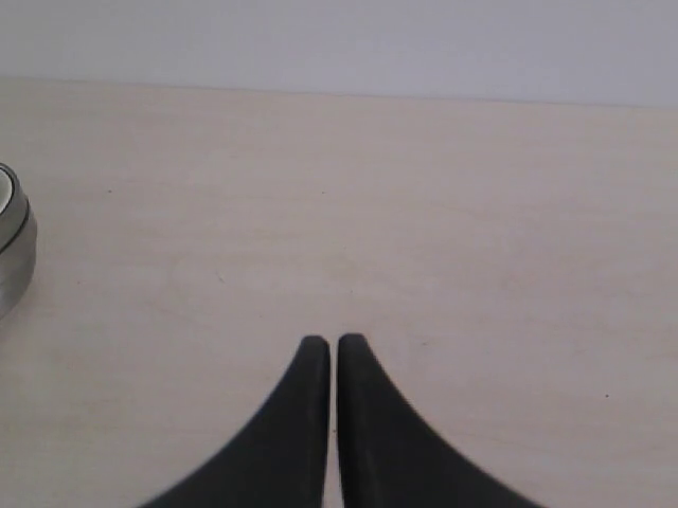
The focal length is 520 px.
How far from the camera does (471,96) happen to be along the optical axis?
2.243 ft

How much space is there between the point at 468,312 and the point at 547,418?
88 millimetres

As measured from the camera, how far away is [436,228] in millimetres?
453

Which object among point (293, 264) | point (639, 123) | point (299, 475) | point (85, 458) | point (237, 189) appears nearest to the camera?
point (299, 475)

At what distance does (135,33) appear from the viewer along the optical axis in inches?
26.08

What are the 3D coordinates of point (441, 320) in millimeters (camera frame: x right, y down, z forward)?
(72, 61, 364)

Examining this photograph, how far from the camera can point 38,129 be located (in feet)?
1.909

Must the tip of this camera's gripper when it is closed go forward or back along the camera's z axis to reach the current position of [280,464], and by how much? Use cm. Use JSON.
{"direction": "back", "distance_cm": 5.2}

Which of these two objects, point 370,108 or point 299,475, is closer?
point 299,475

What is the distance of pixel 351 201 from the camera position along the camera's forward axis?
483 millimetres

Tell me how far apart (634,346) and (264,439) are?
0.349 metres

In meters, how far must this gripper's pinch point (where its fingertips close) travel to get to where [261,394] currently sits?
0.206

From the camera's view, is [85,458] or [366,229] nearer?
[85,458]

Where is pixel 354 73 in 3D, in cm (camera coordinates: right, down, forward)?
(2.2, -20.6, 67.5)

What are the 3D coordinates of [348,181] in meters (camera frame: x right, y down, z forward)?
(0.010, -0.051, 0.511)

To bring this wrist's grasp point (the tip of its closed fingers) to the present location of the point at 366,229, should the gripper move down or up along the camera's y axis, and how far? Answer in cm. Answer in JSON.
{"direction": "up", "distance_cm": 3.5}

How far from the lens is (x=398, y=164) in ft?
1.782

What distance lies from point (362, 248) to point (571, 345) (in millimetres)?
167

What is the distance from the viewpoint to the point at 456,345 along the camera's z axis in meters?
0.346

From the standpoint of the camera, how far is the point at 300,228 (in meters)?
0.447

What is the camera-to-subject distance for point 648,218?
473mm

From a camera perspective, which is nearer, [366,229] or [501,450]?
[501,450]

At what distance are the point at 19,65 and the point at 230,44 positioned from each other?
0.948ft

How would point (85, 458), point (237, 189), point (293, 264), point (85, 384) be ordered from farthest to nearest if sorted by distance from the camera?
point (237, 189) → point (293, 264) → point (85, 384) → point (85, 458)

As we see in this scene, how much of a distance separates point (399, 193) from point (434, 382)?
219 mm

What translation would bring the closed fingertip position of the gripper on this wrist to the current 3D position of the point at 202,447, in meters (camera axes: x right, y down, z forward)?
(-0.072, 0.083, 0.162)

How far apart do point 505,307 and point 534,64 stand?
0.400 meters
